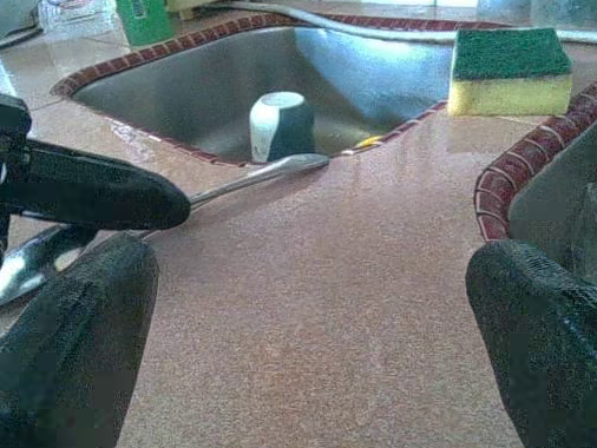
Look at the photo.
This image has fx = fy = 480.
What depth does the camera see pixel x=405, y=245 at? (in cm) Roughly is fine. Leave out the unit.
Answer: 20
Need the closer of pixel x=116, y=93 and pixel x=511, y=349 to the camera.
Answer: pixel x=511, y=349
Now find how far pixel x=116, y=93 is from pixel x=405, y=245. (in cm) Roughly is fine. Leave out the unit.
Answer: 48
